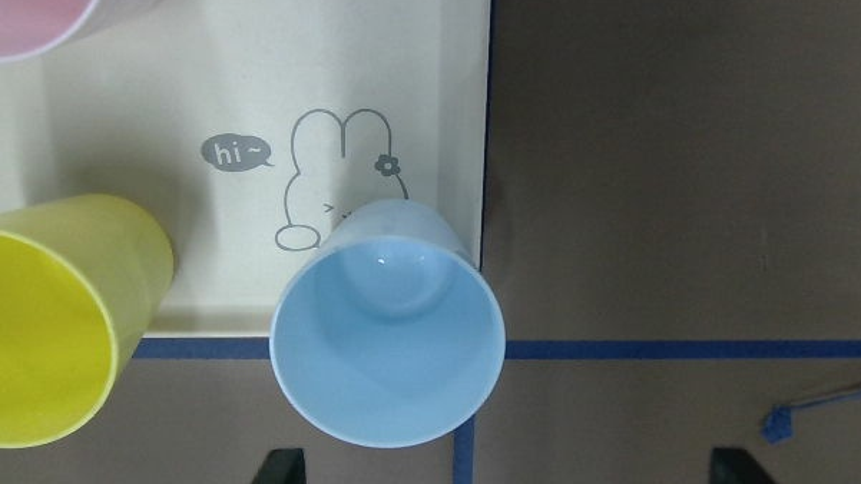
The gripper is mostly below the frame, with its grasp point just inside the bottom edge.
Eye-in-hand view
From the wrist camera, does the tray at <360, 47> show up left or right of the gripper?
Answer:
left
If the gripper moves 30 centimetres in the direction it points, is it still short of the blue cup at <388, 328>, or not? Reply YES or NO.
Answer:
NO.
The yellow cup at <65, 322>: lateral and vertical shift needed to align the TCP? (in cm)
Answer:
17.0 to the left, then 0.6 up
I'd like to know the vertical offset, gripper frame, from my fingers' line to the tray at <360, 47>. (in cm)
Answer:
11.5 up
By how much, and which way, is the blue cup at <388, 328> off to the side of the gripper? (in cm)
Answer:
4.5 to the left
